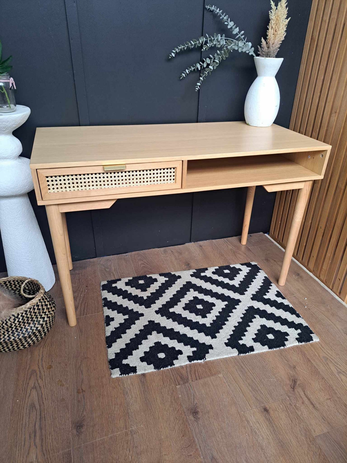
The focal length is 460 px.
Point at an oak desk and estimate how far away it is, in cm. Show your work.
Pixel: (166, 170)
Edge pixels: (34, 182), (328, 154)
Apparent span = sqrt((328 - 34)^2 + (182 - 154)^2) = 295 px
Actual span: about 107.5 cm
Depth = focal length * actual span / apparent span = 460 * 107.5 / 295 = 167.6 cm
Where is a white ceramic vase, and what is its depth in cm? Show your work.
Pixel: (263, 93)
Edge pixels: (258, 126), (270, 58)
Apparent span = sqrt((270 - 258)^2 + (126 - 58)^2) = 69 px
Actual span: about 28.3 cm
Depth = focal length * actual span / apparent span = 460 * 28.3 / 69 = 188.7 cm
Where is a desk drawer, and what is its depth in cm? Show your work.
Pixel: (108, 179)
Edge pixels: (40, 184), (180, 173)
Apparent span = sqrt((180 - 40)^2 + (184 - 173)^2) = 140 px
Actual span: about 47.6 cm
Depth = focal length * actual span / apparent span = 460 * 47.6 / 140 = 156.4 cm
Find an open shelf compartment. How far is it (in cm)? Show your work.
Pixel: (245, 171)
Edge pixels: (186, 174), (321, 175)
Apparent span = sqrt((321 - 186)^2 + (175 - 174)^2) = 135 px
Actual span: about 53.2 cm
Depth = focal length * actual span / apparent span = 460 * 53.2 / 135 = 181.3 cm
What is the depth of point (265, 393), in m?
1.556
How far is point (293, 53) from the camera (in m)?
2.016
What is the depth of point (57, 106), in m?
1.827
